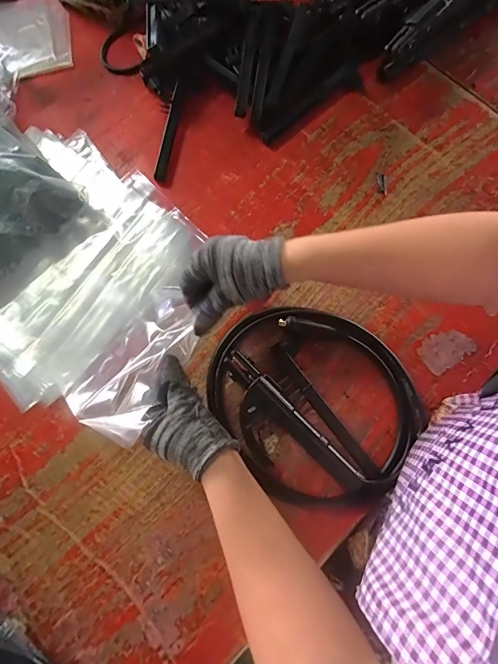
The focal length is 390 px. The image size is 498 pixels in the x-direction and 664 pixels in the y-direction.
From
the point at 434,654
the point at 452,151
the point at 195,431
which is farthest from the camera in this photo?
the point at 452,151

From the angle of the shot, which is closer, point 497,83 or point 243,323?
point 243,323

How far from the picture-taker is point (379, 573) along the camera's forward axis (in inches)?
11.16

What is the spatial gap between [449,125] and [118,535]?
677 mm

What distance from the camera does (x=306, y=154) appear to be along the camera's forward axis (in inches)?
20.86

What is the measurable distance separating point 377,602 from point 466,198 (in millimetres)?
478

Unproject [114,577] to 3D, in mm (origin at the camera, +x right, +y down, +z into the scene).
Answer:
(-143, 262, 444)

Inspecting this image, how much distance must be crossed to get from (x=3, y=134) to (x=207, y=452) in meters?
0.504

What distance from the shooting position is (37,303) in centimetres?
49.9

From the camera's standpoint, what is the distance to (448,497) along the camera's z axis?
0.272m

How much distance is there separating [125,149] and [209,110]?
13.9cm

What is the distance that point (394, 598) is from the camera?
0.259m

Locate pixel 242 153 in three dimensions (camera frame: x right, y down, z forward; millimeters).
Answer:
(-8, -256, 537)

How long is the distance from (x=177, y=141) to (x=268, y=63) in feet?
0.574

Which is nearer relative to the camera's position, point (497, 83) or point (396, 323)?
point (396, 323)

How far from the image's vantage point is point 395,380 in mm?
453

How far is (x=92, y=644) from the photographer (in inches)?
17.09

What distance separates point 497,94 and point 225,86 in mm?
398

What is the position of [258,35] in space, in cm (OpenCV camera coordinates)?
(1.5, -43.2, 53.0)

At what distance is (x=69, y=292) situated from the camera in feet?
1.633

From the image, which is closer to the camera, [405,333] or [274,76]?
[405,333]

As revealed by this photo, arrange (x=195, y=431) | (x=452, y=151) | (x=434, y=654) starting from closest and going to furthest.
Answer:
(x=434, y=654) → (x=195, y=431) → (x=452, y=151)

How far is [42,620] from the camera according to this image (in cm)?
44.3
